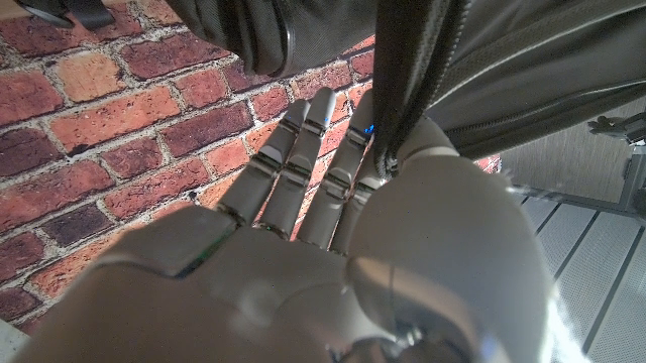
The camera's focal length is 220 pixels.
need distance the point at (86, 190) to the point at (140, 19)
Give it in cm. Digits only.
30.8

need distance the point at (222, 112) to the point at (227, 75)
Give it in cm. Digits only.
7.4

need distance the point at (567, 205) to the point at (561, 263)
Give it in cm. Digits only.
53.8

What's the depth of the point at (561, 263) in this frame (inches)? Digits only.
59.2

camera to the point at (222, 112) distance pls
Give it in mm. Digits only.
497

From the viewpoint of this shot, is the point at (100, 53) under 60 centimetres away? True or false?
true

